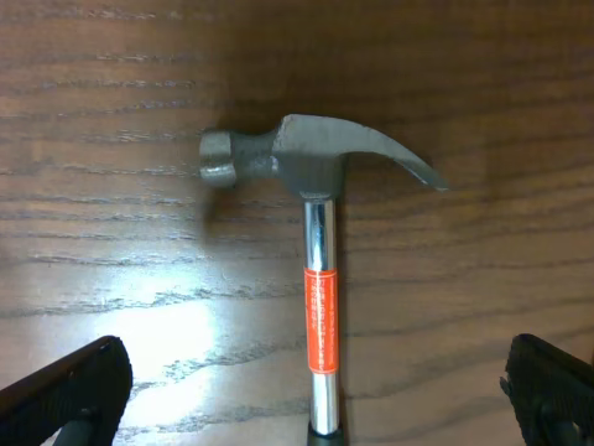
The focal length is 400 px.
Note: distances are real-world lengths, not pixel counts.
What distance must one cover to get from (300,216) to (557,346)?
0.102 metres

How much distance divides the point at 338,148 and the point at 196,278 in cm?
6.3

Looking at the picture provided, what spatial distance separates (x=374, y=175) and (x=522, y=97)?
1.93 inches

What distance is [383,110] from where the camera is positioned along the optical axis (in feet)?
0.384

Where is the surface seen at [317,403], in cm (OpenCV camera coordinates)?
(0.7, 6.0, 13.3)

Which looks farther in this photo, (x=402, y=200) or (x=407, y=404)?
(x=407, y=404)

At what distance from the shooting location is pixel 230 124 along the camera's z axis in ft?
0.389

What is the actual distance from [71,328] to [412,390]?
12.0 cm

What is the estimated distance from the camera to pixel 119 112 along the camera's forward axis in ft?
0.387

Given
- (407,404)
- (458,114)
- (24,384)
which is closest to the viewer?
(24,384)

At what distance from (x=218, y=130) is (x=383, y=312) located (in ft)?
0.259

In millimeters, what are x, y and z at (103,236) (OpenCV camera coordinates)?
(-61, 4, 128)

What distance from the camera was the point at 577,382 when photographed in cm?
6.9

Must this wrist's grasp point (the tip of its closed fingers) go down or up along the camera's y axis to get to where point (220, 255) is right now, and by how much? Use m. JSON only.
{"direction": "up", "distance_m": 0.024}

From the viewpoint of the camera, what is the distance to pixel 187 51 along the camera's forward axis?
0.113 m

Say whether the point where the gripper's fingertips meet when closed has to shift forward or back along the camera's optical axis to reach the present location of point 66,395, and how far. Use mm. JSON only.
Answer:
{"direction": "back", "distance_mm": 20}

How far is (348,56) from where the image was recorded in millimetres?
113

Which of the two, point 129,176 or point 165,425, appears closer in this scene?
point 129,176

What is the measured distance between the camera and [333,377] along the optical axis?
129mm

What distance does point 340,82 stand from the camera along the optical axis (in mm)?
115

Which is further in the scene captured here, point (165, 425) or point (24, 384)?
point (165, 425)

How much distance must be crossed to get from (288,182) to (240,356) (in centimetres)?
6.7

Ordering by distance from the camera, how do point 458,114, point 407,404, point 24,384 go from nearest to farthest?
point 24,384, point 458,114, point 407,404

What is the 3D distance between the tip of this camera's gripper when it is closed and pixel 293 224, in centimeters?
4.7

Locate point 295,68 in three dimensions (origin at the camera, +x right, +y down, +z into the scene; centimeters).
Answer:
(0.0, -4.4, 11.4)

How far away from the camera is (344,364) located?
0.140m

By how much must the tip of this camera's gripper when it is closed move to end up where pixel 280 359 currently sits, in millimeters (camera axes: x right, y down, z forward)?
(-9, 13, 45)
